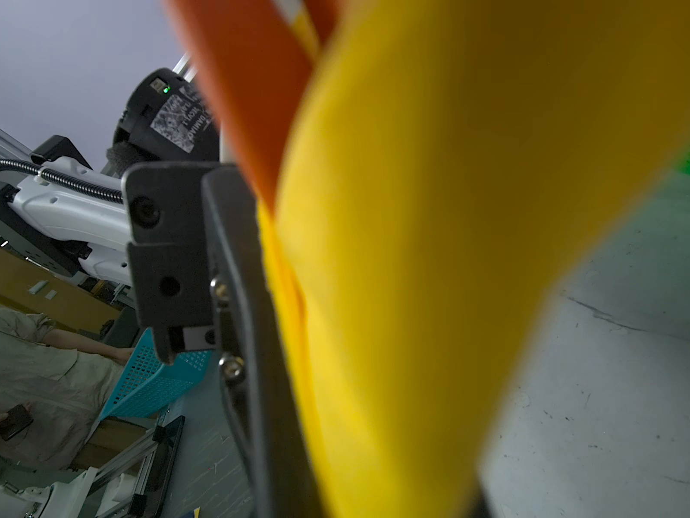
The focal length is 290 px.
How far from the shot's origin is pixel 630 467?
21.7 cm

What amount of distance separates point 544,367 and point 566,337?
0.03 m

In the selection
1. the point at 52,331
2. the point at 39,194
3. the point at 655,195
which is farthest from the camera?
the point at 52,331

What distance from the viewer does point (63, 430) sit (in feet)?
3.49

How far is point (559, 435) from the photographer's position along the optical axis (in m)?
0.25

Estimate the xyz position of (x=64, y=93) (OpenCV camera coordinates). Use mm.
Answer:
(-480, -266, 448)

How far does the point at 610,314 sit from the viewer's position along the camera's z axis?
0.883ft

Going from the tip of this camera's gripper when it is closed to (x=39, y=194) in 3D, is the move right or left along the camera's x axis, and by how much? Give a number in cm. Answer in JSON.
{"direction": "left", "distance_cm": 27.0}

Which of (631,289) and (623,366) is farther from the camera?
(631,289)

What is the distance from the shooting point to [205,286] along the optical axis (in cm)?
8.7

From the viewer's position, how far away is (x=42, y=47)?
1.343 ft

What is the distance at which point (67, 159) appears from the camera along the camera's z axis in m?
0.27

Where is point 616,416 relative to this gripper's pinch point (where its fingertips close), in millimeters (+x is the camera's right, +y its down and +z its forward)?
(207, 60, 139)

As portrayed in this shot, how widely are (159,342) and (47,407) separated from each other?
4.994ft

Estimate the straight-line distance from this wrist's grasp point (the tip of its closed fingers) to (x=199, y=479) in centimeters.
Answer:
54.3

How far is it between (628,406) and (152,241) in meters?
0.32

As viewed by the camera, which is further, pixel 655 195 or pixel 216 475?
pixel 216 475

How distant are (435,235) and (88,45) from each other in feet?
2.13

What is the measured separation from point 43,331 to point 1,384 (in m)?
0.22

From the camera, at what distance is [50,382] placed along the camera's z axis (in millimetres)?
1061

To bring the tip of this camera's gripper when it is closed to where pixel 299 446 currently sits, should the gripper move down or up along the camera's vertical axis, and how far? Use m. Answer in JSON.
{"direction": "up", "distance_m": 0.031}

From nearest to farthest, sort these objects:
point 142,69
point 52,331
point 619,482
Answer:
1. point 619,482
2. point 142,69
3. point 52,331

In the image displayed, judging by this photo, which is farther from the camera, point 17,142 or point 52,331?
point 52,331

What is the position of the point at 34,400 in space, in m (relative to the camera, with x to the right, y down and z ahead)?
(-1.182, 0.506, 1.012)

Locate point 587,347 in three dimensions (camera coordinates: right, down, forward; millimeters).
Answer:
(204, 70, 267)

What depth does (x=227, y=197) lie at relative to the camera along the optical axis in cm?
6.0

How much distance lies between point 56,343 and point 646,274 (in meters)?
1.83
